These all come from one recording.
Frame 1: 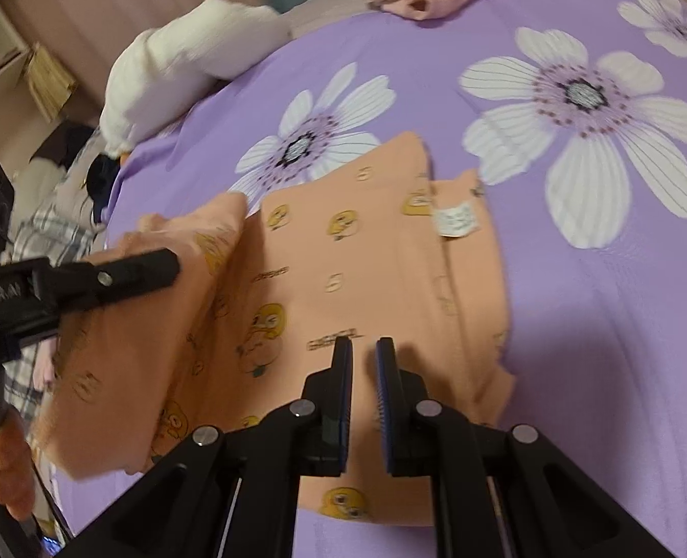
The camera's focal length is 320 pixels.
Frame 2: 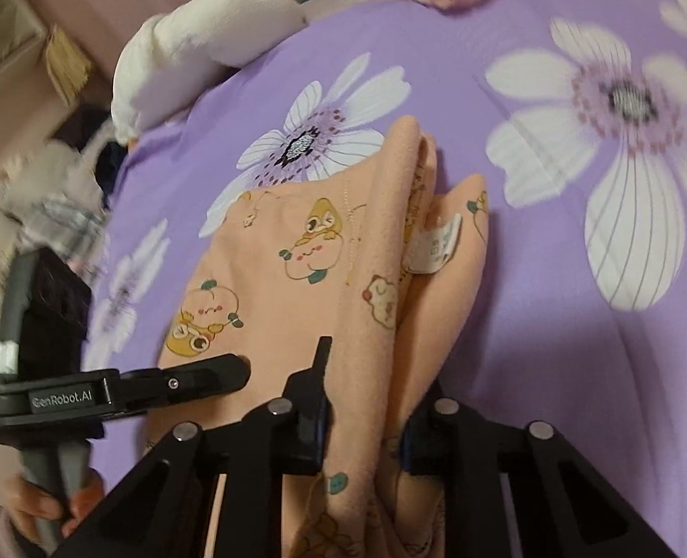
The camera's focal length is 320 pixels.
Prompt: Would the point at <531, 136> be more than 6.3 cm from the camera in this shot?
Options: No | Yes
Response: Yes

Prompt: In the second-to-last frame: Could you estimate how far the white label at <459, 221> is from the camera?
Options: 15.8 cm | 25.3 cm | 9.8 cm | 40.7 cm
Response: 15.8 cm

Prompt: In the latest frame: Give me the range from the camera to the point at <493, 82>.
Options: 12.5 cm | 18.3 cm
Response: 18.3 cm

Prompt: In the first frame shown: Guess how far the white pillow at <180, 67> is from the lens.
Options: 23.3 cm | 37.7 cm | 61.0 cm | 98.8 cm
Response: 37.7 cm

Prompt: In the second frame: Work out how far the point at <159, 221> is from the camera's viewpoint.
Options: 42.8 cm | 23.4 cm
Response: 42.8 cm

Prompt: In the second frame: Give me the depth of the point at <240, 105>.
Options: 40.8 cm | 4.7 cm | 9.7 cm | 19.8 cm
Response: 40.8 cm

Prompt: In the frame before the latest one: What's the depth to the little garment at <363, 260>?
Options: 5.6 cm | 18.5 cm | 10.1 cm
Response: 18.5 cm

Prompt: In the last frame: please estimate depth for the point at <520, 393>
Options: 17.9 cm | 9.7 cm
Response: 9.7 cm

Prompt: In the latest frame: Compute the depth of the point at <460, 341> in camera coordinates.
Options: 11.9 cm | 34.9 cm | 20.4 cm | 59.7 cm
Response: 11.9 cm

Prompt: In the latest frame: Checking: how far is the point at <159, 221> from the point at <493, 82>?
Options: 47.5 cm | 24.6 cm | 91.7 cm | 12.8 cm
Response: 47.5 cm

